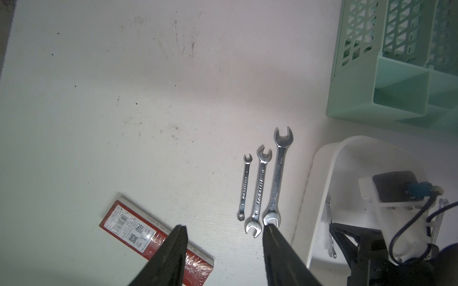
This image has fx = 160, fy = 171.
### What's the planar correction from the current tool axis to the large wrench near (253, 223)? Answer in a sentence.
In the end effector's frame, pointing the fingers straight at the large wrench near (253, 223) calls for a shift of 0.048 meters to the right and 0.168 meters down.

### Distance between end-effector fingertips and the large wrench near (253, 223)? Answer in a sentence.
Distance from the claw tips to the large wrench near (253, 223) is estimated at 0.219 meters.

